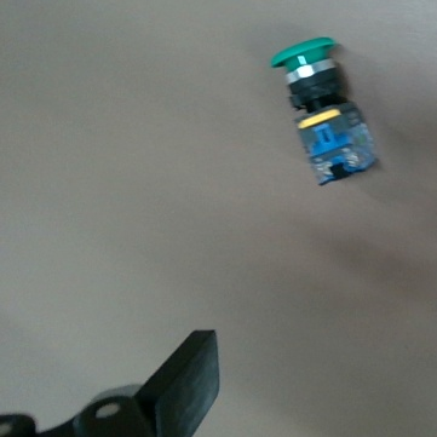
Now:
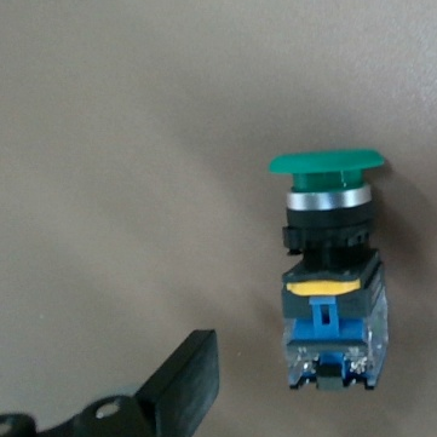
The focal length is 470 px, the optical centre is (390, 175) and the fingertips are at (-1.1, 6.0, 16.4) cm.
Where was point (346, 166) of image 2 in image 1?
[311, 46]
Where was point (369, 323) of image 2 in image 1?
[352, 134]
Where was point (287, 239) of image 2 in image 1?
[292, 102]
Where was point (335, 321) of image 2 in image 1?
[332, 137]
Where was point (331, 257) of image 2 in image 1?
[319, 104]
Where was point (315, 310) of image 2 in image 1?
[318, 134]
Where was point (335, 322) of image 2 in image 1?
[332, 138]
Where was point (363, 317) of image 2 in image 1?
[346, 130]
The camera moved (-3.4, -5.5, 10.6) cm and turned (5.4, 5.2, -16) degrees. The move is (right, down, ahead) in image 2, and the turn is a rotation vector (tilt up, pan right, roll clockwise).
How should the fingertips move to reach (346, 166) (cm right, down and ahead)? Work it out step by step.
Match in image 1: (311, 46)
Lens distortion: small
Without the rotation = (311, 46) rotated by (-5.4, -5.2, 16) degrees = (302, 68)
Disparity in y = 68 - 166 = -98 px
Pixels from centre = 68 - 175 = -107 px
Depth = (focal length * move down - pixels from centre * move ahead) / disparity = (470 * (-5.5) - (-107) * 10.6) / (-98) = (-2585 - (-1134.2)) / (-98) = -1450.8 / (-98) = 14.8 cm
Right of the camera = (x - centre x) * depth / focal length = (346 - 390) * 14.8 / 470 = -1.4 cm
Down from the camera = (y - centre y) * depth / focal length = (166 - 175) * 14.8 / 470 = -0.3 cm
Offset = (right, down, depth) - fingertips = (-1.4, -0.3, 14.8) - (-1.1, 6.0, 16.4) = (-0.3, -6.3, -1.6) cm
Between the fingers? no
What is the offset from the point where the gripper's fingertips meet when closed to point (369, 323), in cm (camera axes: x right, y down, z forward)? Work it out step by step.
Match in image 1: (352, 134)
Lens distortion: small
Without the rotation = (352, 134) rotated by (-5.4, -5.2, 16) degrees = (316, 163)
Disparity in y = 163 - 323 = -160 px
Pixels from centre = 163 - 175 = -12 px
Depth = (focal length * move down - pixels from centre * move ahead) / disparity = (470 * (-5.5) - (-12) * 10.6) / (-160) = (-2585 - (-127.2)) / (-160) = -2457.8 / (-160) = 15.4 cm
Right of the camera = (x - centre x) * depth / focal length = (369 - 390) * 15.4 / 470 = -0.7 cm
Down from the camera = (y - centre y) * depth / focal length = (323 - 175) * 15.4 / 470 = 4.8 cm
Offset = (right, down, depth) - fingertips = (-0.7, 4.8, 15.4) - (-1.1, 6.0, 16.4) = (0.4, -1.2, -1.0) cm
Between the fingers? maybe
